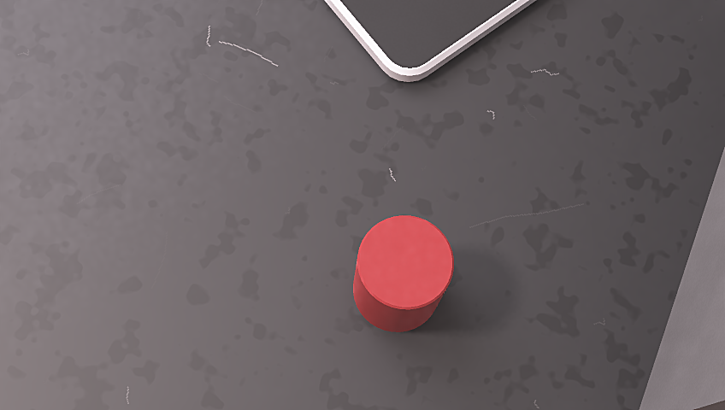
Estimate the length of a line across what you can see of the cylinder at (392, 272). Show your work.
True size ≈ 2.7 cm
Edges: (355, 266), (449, 281)
Apparent size = √((449 − 355)² + (281 − 266)²) = 95 px
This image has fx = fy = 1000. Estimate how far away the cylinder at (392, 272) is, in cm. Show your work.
Depth = focal length × true size / apparent size = 1000 × 2.7 / 95 = 28.4 cm
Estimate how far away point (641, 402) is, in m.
0.313
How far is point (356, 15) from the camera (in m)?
0.340
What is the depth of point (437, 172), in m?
0.333
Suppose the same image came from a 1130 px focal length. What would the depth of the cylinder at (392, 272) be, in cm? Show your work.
Depth = focal length × true size / apparent size = 1130 × 2.7 / 95 = 32.1 cm
